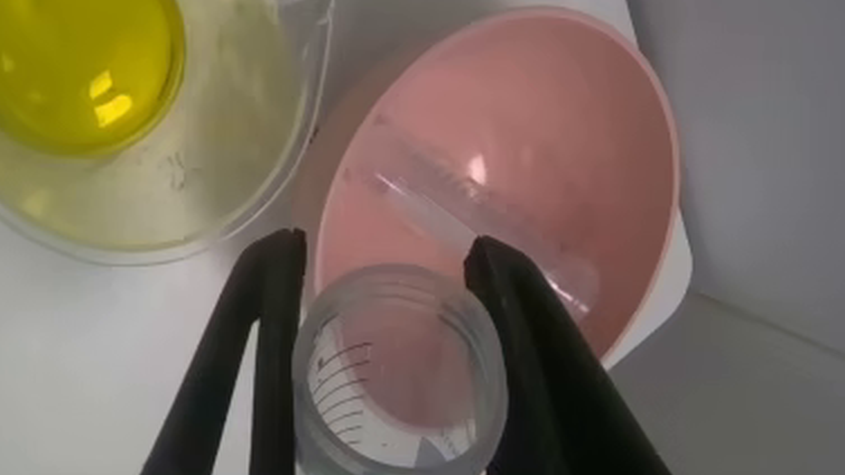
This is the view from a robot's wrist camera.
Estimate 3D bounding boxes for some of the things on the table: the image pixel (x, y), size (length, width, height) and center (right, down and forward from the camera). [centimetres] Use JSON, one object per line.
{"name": "pink bowl", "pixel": [552, 115], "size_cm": [14.9, 11.1, 7.3], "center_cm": [1.7, -2.6, 27.9]}

